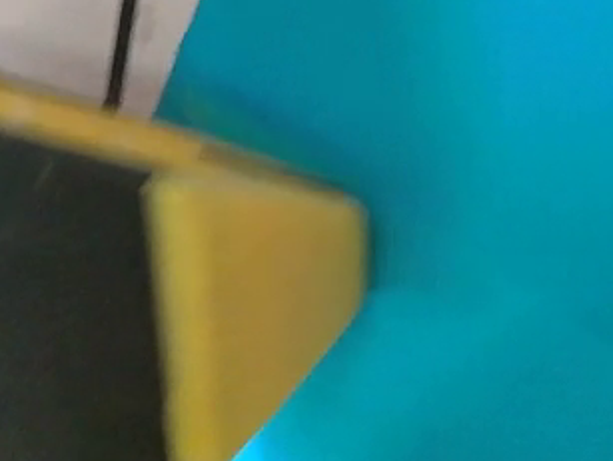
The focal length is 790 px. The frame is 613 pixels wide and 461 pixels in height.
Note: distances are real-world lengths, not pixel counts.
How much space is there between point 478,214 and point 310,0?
3.9 cm

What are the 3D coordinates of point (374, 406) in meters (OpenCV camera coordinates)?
(0.009, 0.025, 0.110)

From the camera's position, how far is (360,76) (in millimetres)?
111

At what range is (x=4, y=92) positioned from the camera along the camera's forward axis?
0.092 meters

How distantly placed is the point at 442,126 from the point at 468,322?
2.5cm

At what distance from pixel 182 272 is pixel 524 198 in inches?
1.82

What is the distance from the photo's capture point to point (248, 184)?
88mm

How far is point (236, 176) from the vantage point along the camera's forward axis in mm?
90

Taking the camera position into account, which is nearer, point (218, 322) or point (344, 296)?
point (218, 322)

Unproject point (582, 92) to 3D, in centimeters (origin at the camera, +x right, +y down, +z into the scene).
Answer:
(3.1, -1.6, 9.8)

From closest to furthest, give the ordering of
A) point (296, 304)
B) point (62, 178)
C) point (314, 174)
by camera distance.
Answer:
point (62, 178)
point (296, 304)
point (314, 174)

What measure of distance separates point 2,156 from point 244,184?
28 millimetres

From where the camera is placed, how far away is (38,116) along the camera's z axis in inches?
3.22

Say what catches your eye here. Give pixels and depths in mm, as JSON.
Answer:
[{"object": "paper", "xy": [538, 240], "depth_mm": 100}]

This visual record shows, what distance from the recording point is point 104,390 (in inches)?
2.99

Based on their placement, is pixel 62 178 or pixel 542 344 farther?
pixel 542 344

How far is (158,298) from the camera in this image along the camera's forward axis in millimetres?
75

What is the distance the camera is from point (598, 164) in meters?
0.097
